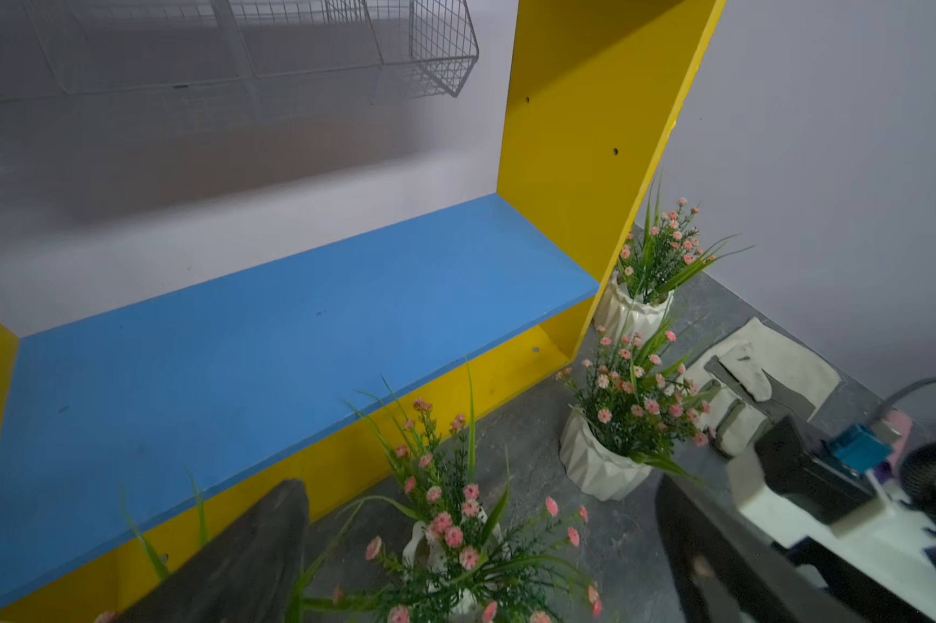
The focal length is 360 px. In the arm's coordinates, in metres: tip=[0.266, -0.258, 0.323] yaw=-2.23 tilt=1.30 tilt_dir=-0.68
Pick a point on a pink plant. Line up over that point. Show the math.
Pink plant: pixel (445, 535)
Going straight down, the gripper lands at: (450, 619)
Gap right in the picture ≈ -0.006 m
Gap up in the picture ≈ 0.035 m
Picture right, in the arm's axes = (cos(yaw), sin(yaw)) = (cos(-2.23), sin(-2.23)) = (-0.612, -0.790)
Picture up, in the arm's axes = (-sin(yaw), cos(yaw)) = (0.790, -0.612)
Move = gap right * picture right + gap up * picture up = -0.006 * (-0.612, -0.790) + 0.035 * (0.790, -0.612) = (0.031, -0.017) m
Target = tip + move = (0.266, -0.258) + (0.031, -0.017) = (0.297, -0.275) m
Distance to move = sqrt(0.031^2 + (-0.017)^2) = 0.035 m
Lined up already (within 0.02 m)? 0.035 >= 0.02, so no
